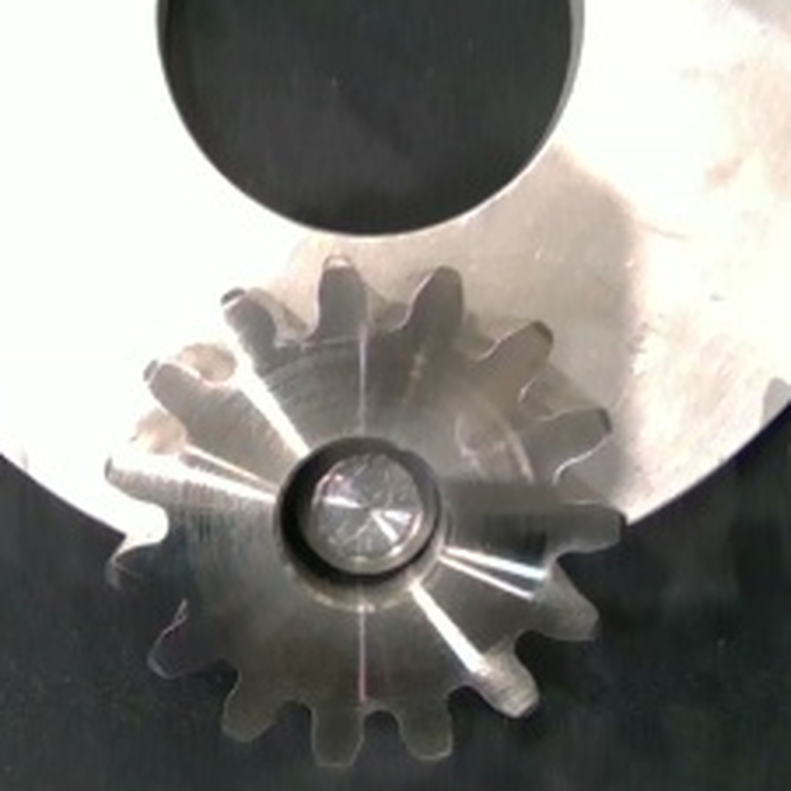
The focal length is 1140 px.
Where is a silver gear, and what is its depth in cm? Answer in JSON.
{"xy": [351, 449], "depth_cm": 10.8}
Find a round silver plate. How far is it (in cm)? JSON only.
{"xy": [687, 236], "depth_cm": 13.8}
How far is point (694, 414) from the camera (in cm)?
14.2
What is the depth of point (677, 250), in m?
0.14
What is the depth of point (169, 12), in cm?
14.0
